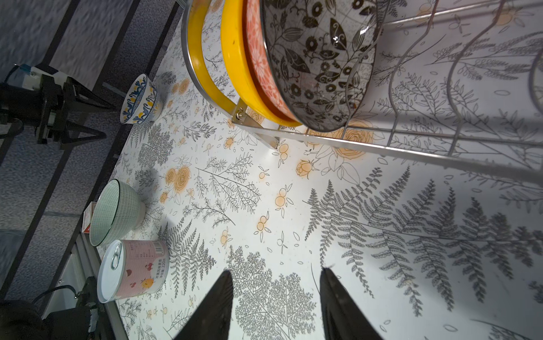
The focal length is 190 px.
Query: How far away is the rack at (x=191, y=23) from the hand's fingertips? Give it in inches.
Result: 6.9
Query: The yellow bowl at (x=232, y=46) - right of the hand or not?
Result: Nope.
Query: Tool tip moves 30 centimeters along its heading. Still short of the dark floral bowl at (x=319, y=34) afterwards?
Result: Nope.
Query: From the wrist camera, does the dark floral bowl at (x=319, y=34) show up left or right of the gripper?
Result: right
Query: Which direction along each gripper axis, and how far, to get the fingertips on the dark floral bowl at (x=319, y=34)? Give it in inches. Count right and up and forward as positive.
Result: 1.5, 4.5, 5.3
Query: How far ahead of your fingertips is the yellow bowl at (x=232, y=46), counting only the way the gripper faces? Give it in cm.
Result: 7.5
